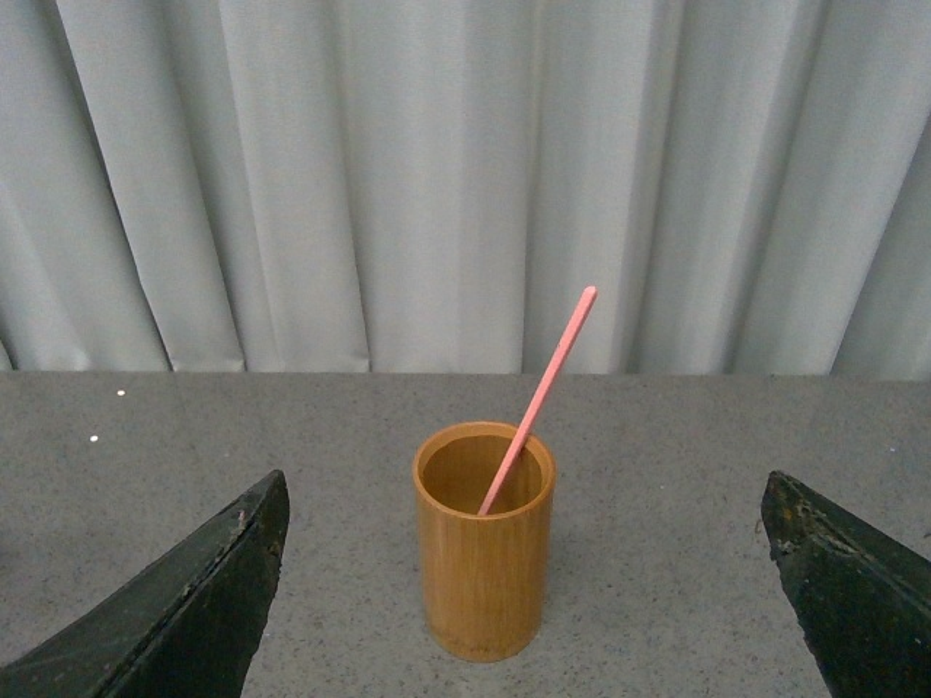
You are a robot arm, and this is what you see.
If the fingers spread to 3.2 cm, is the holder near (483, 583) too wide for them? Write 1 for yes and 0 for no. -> 1
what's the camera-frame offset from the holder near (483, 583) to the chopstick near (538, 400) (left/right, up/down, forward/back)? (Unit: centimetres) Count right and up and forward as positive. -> (+3.3, +10.0, +2.0)
